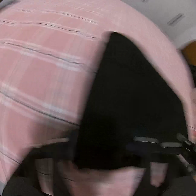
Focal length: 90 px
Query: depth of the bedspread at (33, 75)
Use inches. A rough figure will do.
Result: 5
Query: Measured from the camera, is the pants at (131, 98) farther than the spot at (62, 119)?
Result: Yes
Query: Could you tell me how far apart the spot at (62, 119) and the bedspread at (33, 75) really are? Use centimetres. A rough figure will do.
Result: 8
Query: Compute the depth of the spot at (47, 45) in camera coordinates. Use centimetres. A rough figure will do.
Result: 14
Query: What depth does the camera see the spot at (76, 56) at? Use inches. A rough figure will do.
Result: 6
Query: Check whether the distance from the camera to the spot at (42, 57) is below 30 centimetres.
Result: Yes
